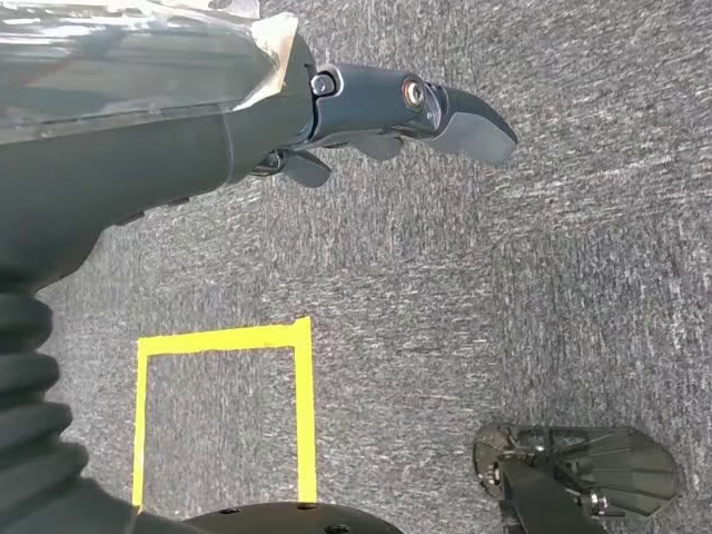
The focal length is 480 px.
**Question:** I want to know how far the spot at pixel (x=221, y=387) is from the camera.
Options: 1251 millimetres | 670 millimetres
**Answer:** 670 millimetres

**Question:** What's the range from the camera to the spot at pixel (x=447, y=39)?
Options: 1056 millimetres | 532 millimetres
**Answer:** 532 millimetres

**Question:** Depth of the spot at pixel (x=180, y=277) from the viewer?
Options: 182 millimetres | 370 millimetres | 755 millimetres
**Answer:** 755 millimetres

